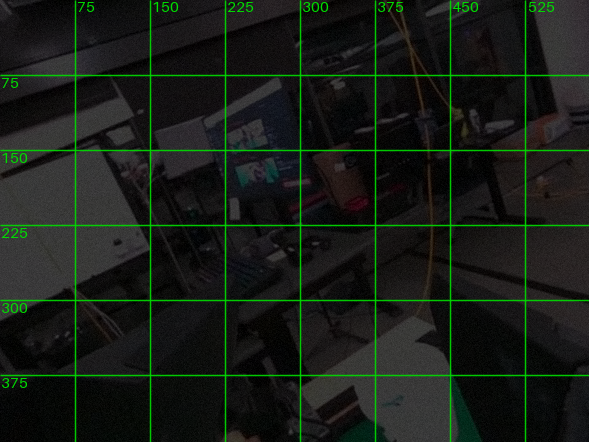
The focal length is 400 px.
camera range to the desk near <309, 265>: 116 cm
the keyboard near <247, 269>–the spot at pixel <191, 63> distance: 285 cm
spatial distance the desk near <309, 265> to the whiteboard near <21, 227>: 261 cm
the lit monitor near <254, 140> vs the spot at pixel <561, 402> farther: The lit monitor near <254, 140>
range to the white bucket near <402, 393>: 58 cm
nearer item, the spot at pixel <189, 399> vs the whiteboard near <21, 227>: The spot at pixel <189, 399>
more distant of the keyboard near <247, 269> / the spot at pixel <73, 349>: The spot at pixel <73, 349>
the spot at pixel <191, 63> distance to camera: 351 cm
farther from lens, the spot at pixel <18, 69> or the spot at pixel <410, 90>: The spot at pixel <410, 90>
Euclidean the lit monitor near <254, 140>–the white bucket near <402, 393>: 87 cm
